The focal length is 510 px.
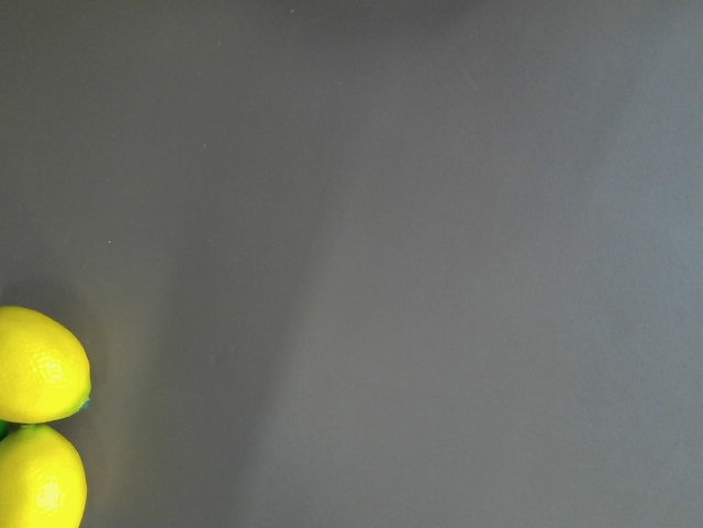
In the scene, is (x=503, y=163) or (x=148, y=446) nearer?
(x=503, y=163)

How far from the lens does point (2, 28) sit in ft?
1.146

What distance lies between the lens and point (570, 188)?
0.337 m

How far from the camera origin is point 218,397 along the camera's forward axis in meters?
0.361

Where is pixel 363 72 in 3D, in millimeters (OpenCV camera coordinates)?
(7, -127, 339)

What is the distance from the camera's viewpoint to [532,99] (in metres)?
0.335

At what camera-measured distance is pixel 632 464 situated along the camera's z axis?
0.349 m

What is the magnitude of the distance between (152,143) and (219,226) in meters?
0.073

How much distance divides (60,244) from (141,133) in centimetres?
9.8

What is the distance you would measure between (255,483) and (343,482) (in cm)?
6.3

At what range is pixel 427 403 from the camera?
1.158ft

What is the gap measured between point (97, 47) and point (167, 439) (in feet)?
0.911

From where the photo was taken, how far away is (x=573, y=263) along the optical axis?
0.341m

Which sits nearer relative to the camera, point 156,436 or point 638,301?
point 638,301

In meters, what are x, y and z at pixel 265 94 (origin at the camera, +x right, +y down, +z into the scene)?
(-0.059, -0.114, 0.343)

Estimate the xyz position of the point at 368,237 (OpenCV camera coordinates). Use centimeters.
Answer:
(1.1, -1.7, 34.7)

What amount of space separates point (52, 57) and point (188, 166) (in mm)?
121

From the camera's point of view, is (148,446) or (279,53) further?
(148,446)

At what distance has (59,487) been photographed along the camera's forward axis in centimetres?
32.9

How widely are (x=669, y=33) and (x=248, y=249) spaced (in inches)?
12.25

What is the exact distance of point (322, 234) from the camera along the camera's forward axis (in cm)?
34.8
